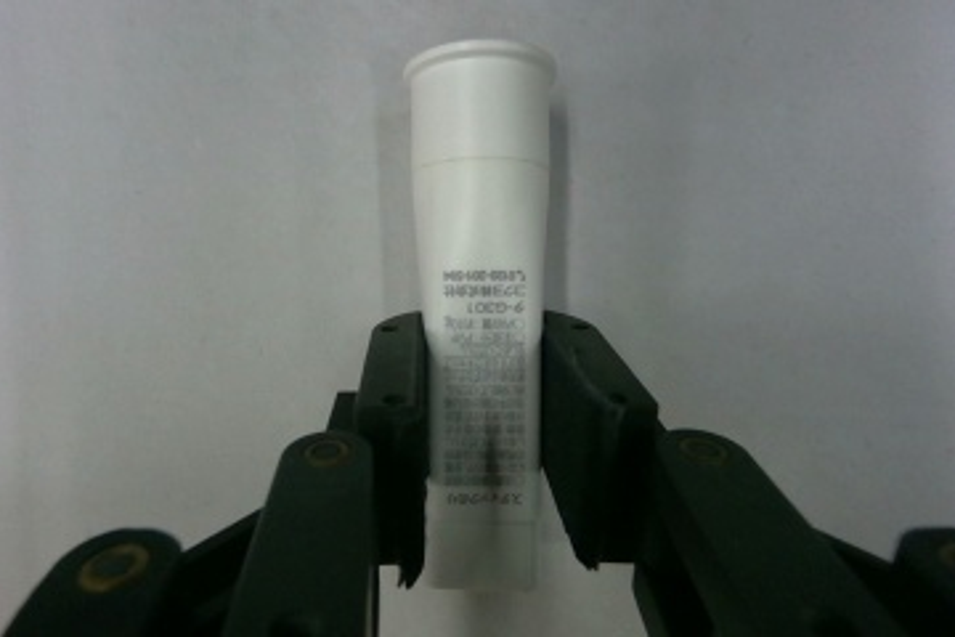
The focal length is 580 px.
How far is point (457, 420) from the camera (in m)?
0.088
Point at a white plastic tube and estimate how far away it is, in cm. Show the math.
Location: (481, 80)
Endpoints: (480, 41), (480, 587)
Size in the image = 587 - 41 = 546 px
Actual size ~ 8.3 cm
Depth = focal length * actual size / size in the image = 580 * 8.3 / 546 = 8.8 cm
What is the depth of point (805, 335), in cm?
11.2
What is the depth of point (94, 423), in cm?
13.5
